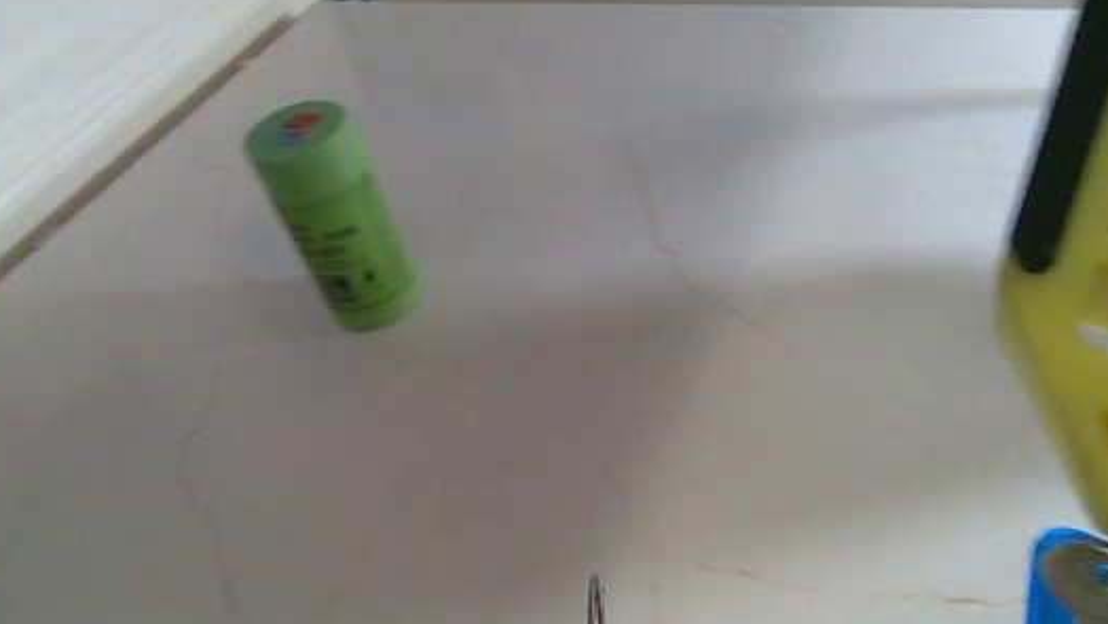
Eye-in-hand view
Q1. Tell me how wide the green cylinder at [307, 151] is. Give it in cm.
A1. approximately 4.7cm

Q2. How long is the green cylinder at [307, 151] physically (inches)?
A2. approximately 4.5in

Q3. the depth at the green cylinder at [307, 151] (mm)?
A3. approximately 361mm

